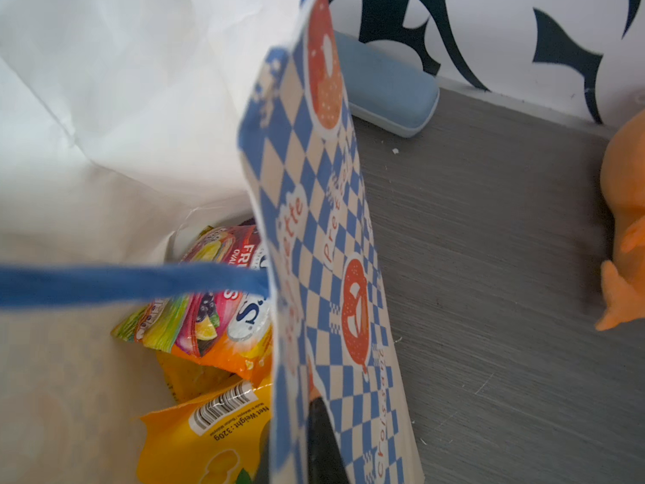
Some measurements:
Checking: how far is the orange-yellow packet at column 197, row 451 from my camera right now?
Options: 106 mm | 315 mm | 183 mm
183 mm
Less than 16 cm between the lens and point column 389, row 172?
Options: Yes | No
No
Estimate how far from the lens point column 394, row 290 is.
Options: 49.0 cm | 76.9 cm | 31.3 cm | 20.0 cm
31.3 cm
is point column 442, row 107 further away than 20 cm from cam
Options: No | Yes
Yes
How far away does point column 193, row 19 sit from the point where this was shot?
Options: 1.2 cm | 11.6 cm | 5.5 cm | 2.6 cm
11.6 cm
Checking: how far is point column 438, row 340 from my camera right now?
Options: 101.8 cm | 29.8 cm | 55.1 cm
29.8 cm
